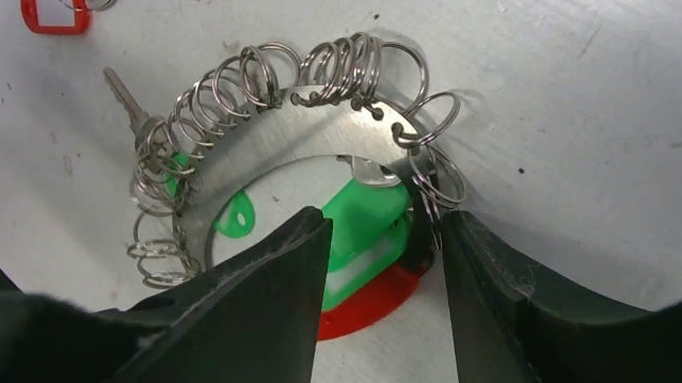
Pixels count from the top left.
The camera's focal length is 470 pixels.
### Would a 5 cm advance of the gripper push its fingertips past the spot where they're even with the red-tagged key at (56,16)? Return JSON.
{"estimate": false}

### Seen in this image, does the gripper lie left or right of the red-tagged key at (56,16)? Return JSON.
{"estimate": "right"}

